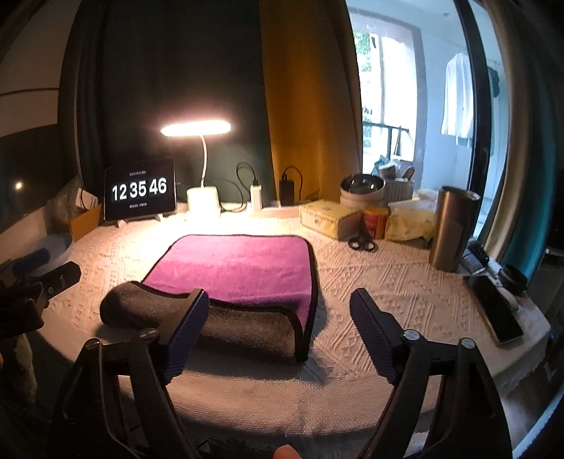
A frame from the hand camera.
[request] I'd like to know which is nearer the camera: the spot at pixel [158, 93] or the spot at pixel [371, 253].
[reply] The spot at pixel [371, 253]
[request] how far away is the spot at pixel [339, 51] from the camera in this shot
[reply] 41.5 cm
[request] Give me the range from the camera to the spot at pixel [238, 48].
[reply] 43.3 cm
